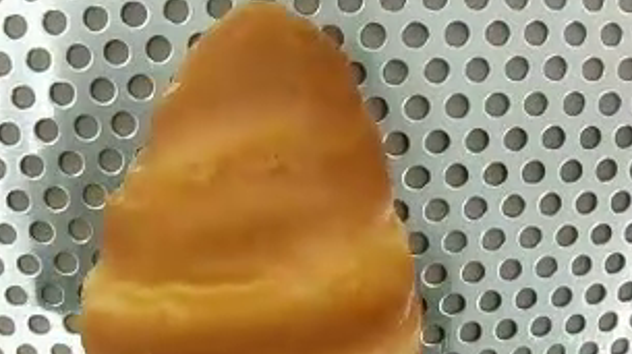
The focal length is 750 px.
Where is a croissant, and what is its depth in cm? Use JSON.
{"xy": [249, 307], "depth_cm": 10.8}
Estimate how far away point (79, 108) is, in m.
0.142
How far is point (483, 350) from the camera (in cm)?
16.0
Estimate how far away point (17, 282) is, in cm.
15.4
